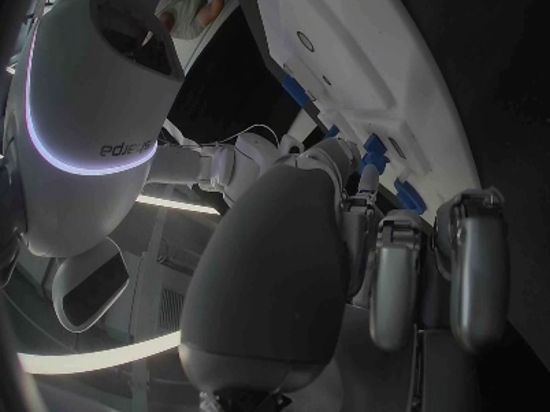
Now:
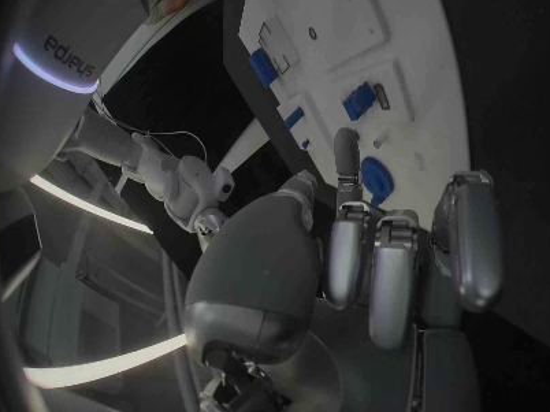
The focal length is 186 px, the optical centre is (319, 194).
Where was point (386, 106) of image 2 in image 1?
[403, 156]
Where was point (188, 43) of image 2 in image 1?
[235, 46]
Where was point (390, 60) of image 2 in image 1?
[399, 121]
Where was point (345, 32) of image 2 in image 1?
[348, 86]
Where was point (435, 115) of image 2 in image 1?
[454, 179]
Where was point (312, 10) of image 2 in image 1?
[315, 59]
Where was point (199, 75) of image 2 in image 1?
[251, 74]
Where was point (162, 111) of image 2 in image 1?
[222, 114]
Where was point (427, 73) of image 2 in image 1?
[439, 140]
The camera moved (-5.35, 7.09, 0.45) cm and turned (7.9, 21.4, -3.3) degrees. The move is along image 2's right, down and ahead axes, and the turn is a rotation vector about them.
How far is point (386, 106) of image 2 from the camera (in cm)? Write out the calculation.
Same point in image 1: (403, 156)
Lens distortion: too large to triangulate
Depth ≈ 17.3 cm
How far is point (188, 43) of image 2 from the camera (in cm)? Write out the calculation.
Same point in image 1: (235, 46)
Lens distortion: too large to triangulate
Depth ≈ 98.2 cm
